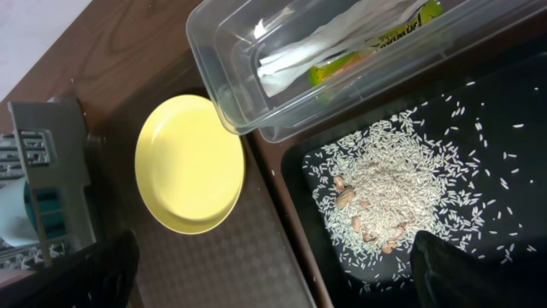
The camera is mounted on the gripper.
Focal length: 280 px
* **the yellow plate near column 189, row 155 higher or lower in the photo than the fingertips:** Higher
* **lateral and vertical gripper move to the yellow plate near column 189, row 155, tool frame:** Left 11.6 centimeters and down 9.2 centimeters
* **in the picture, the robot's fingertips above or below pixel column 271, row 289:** Above
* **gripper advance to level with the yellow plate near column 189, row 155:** 27.7 centimeters
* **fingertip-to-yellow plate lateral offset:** Left 11.6 centimeters
